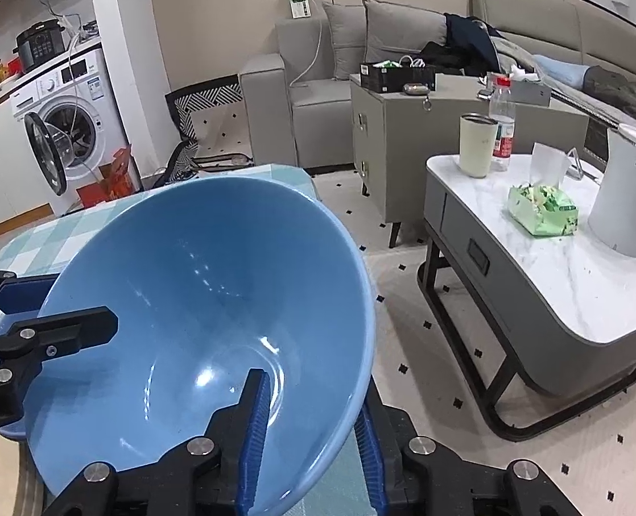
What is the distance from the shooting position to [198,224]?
0.185 metres

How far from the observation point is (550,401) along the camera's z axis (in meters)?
0.619

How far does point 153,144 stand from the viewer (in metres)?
1.597

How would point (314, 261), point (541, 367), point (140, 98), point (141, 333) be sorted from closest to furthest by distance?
point (314, 261), point (141, 333), point (541, 367), point (140, 98)

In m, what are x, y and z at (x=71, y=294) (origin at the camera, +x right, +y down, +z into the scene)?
(-0.130, 0.016, 0.151)

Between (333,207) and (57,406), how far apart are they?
49.69 inches

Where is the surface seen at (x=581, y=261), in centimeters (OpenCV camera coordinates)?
(45.4, -0.8, 47.5)

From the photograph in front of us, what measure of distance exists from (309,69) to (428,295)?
150.1 centimetres

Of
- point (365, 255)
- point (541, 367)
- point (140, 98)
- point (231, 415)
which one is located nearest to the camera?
point (231, 415)

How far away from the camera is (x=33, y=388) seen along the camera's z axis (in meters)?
0.110

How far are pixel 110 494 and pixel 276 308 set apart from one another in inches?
5.16

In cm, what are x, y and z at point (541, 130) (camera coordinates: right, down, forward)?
(66.2, -39.7, 83.6)

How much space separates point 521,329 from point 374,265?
23.49 inches

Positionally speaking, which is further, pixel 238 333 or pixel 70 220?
pixel 70 220

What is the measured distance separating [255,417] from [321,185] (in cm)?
145.7

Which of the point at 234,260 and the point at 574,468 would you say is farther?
the point at 574,468

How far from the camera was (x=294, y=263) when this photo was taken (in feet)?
0.544

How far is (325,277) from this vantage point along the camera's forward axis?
0.489 feet

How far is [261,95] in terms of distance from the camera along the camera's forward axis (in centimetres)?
129.0

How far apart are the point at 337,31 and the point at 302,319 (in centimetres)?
184.8

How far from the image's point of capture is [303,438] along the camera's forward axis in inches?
4.91

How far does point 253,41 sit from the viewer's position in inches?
69.73

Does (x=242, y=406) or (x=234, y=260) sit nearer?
(x=242, y=406)
